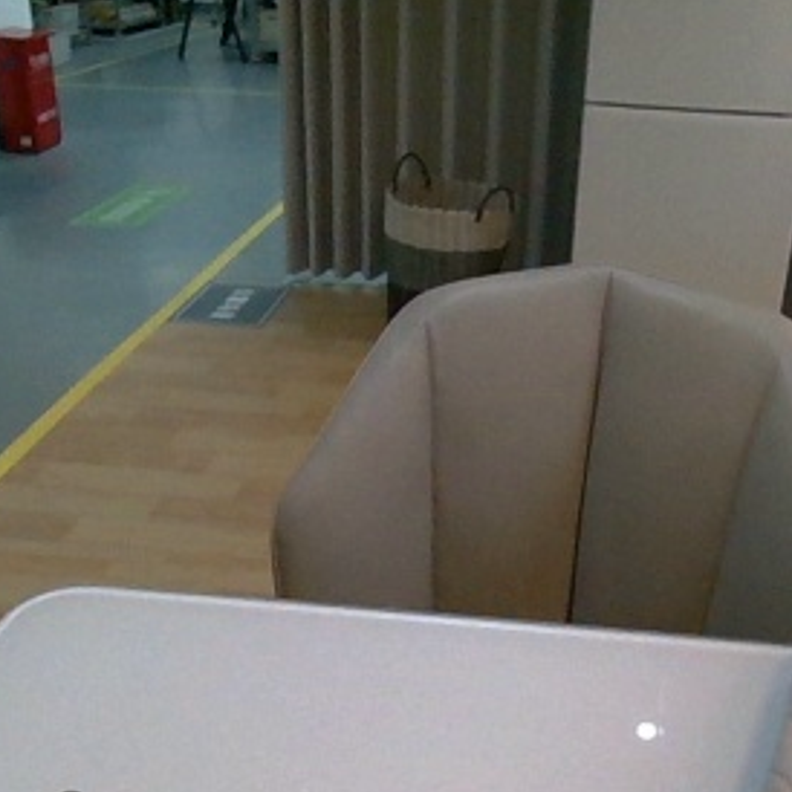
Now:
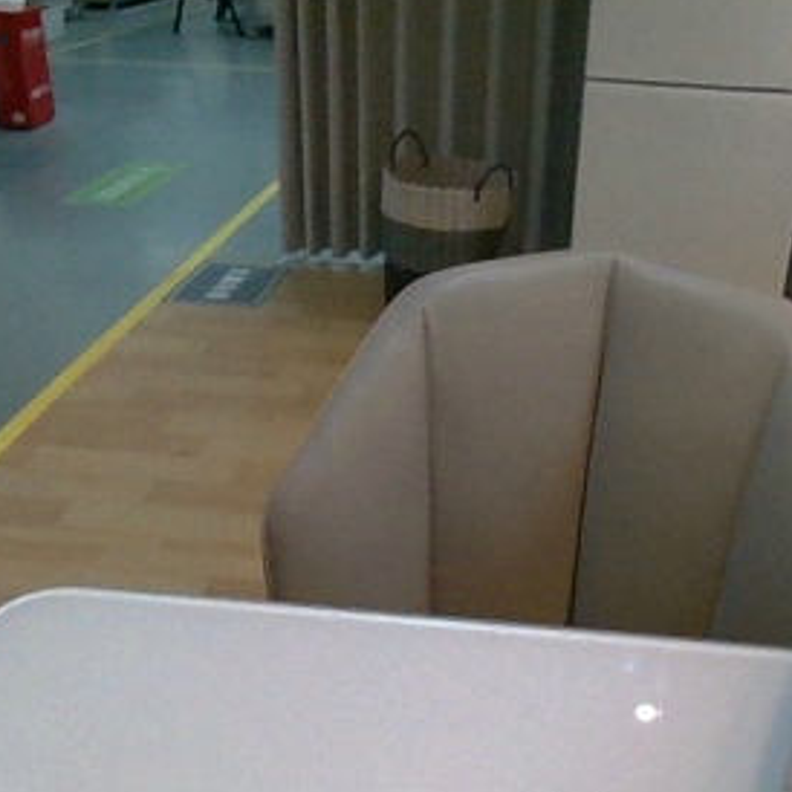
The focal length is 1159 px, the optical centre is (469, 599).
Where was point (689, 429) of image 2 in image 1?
[682, 435]
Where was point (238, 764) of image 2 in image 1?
[249, 751]
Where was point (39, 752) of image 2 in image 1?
[58, 740]
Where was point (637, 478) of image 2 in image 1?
[632, 482]
